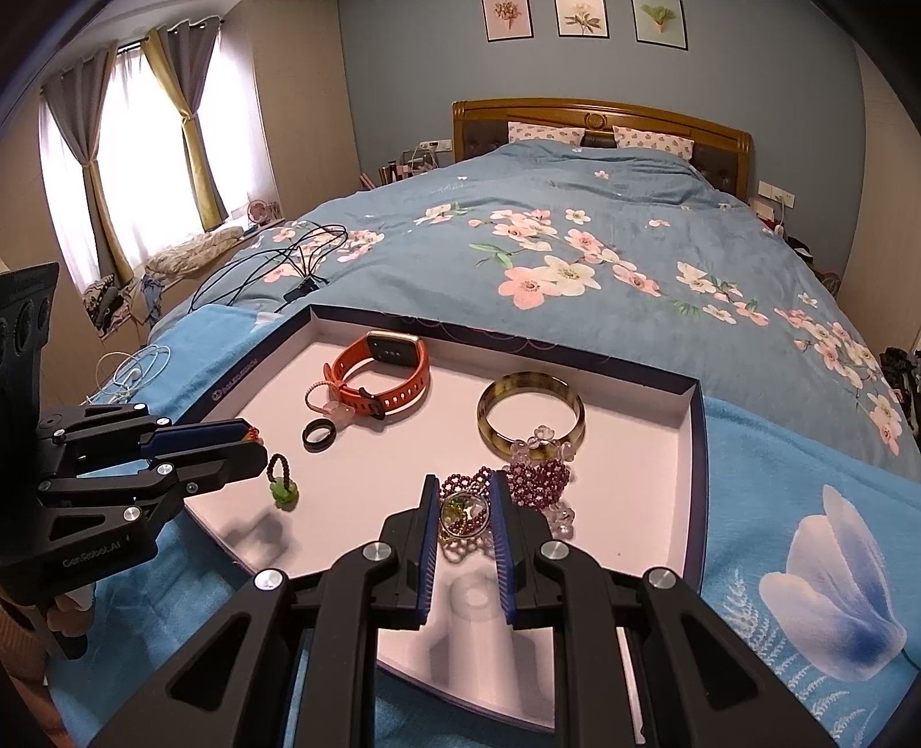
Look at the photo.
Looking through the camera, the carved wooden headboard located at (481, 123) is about 168.8 cm away.
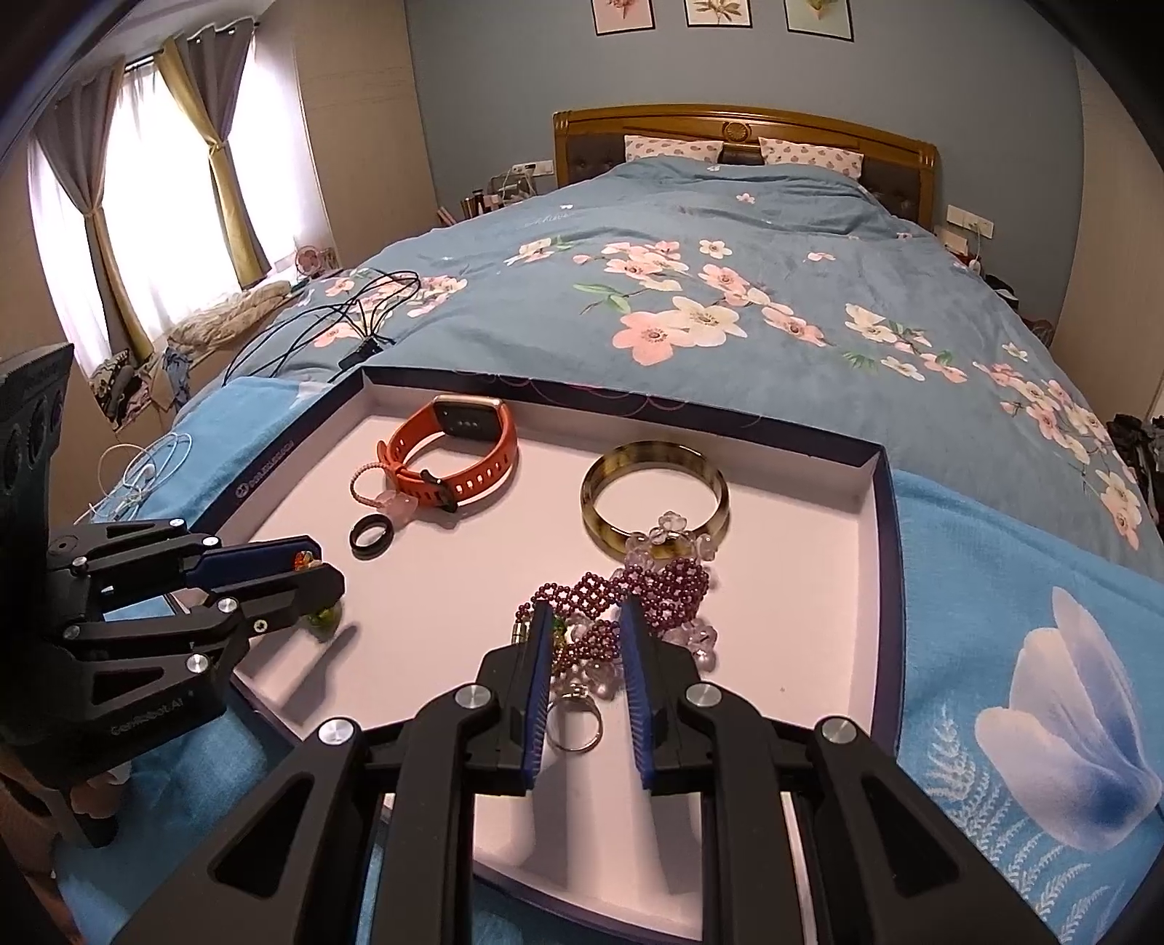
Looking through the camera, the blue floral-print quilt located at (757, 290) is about 58.1 cm away.
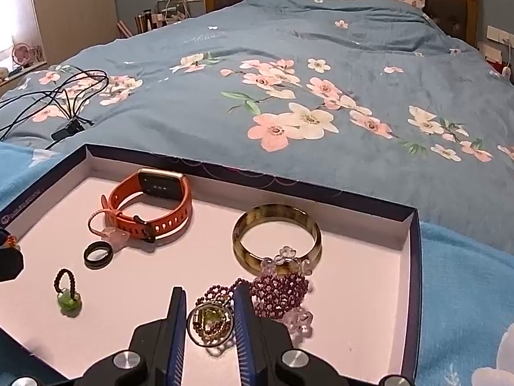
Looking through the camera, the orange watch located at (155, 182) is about 27.2 cm away.
